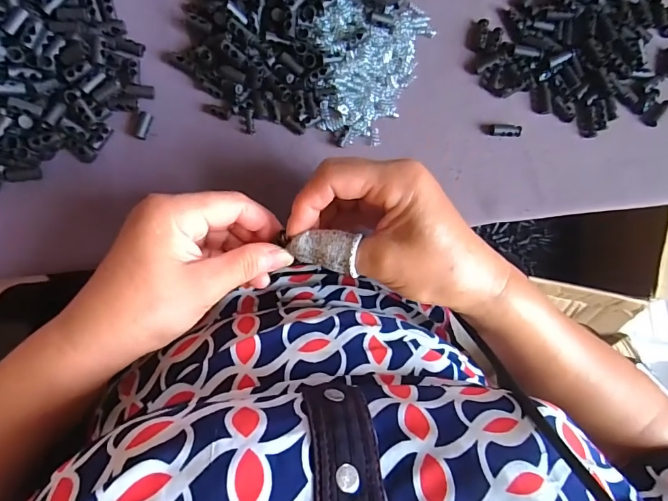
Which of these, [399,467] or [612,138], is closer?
[399,467]

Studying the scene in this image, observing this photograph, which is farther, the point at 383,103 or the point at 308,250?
the point at 383,103

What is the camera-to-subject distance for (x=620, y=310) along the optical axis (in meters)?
0.714

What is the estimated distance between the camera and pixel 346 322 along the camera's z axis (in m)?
0.272

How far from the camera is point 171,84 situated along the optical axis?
11.98 inches

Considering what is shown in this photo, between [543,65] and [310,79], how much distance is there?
0.615 feet

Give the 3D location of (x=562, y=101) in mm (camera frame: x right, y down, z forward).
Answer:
(184, -120, 347)

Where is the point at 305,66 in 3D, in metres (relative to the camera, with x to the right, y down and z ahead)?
(-0.020, -0.131, 0.306)

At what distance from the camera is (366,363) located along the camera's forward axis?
25.3 centimetres

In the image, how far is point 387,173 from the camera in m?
0.232

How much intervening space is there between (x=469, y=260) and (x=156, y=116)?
23.1 centimetres

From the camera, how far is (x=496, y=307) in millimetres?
250

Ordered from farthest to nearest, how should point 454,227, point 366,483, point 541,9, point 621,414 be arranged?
point 541,9
point 621,414
point 454,227
point 366,483

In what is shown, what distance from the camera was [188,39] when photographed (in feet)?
1.022

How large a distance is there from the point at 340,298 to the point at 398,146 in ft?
0.411

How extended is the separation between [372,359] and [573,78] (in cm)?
28.1

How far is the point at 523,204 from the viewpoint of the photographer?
34.9 centimetres

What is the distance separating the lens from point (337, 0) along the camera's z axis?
0.312m

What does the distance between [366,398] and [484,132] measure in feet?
0.781

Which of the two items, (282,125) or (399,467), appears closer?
(399,467)

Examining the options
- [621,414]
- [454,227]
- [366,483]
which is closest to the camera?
[366,483]

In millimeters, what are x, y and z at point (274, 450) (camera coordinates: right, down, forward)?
(-24, 82, 177)

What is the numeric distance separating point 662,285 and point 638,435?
548 mm
